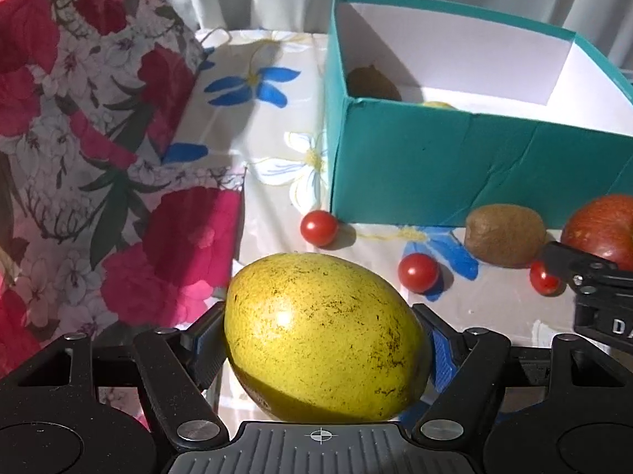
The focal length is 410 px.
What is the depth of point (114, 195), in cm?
29.9
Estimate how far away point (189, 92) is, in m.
0.406
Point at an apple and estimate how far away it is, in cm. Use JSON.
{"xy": [617, 228], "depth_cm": 16.8}
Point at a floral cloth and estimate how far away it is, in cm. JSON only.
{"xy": [34, 216], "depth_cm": 21.7}
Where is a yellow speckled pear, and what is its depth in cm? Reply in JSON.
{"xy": [325, 343], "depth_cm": 10.0}
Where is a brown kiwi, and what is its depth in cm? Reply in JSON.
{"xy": [507, 236], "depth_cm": 26.9}
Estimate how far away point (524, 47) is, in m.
0.398
